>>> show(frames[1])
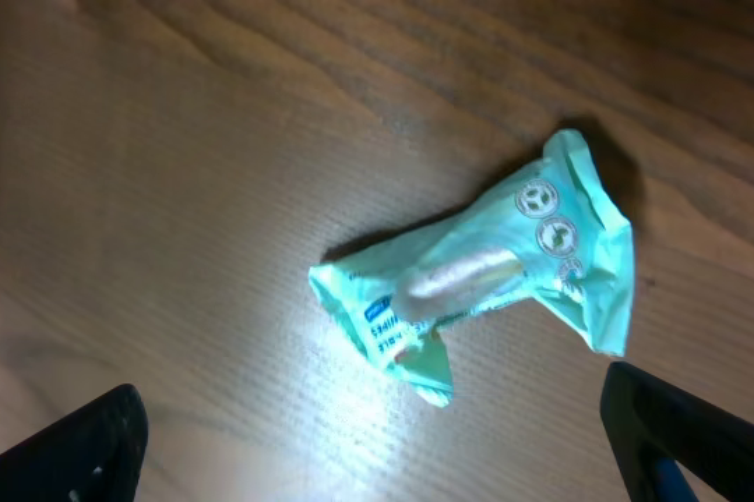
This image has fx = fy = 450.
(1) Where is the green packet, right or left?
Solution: right
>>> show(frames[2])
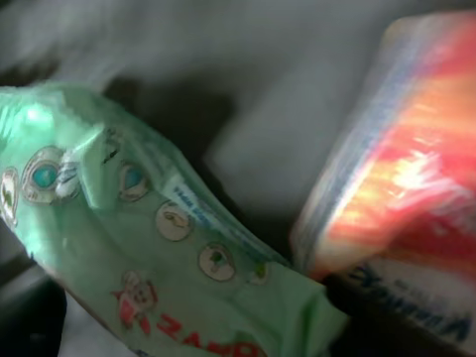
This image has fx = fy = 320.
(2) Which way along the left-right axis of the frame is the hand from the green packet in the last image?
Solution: right
